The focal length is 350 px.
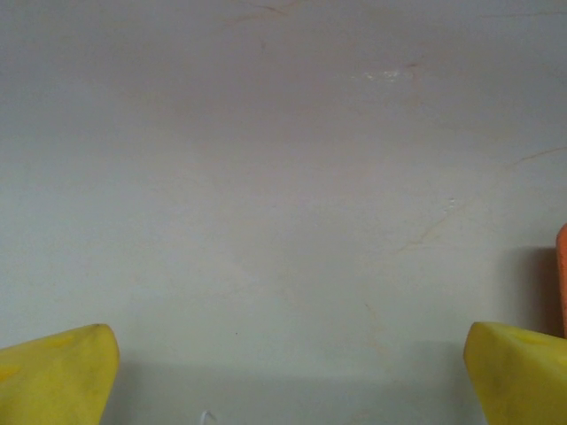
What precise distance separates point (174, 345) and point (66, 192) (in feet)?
0.207

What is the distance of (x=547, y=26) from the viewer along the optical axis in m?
0.111

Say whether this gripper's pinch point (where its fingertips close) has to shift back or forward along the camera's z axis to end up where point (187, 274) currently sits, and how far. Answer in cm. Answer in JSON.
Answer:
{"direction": "forward", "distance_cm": 1.8}

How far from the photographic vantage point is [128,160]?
116 mm

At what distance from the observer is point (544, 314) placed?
0.104 metres

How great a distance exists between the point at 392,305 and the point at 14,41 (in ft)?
0.519

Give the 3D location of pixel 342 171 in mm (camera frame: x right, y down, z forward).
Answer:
(19, -13, 111)

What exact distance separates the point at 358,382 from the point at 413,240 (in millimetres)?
47

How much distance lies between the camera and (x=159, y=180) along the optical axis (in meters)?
0.115

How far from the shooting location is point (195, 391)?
0.356ft

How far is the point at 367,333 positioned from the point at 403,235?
0.105ft

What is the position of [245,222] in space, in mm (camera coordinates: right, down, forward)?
(-12, 3, 112)

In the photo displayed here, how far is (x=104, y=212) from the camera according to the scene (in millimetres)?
115

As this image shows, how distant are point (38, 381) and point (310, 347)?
69 mm

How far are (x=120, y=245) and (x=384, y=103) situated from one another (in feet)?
0.320

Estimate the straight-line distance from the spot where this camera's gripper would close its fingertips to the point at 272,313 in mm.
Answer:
17

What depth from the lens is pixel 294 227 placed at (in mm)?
111

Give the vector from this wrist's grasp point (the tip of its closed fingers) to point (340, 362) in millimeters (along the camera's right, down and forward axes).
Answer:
(16, 11, 13)

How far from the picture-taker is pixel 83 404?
8.2 cm

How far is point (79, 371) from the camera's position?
8.0cm

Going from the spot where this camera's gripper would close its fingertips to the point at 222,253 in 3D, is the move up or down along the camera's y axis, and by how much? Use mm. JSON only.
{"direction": "up", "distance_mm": 22}

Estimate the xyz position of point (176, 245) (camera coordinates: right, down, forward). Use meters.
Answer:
(-0.035, 0.011, 0.113)
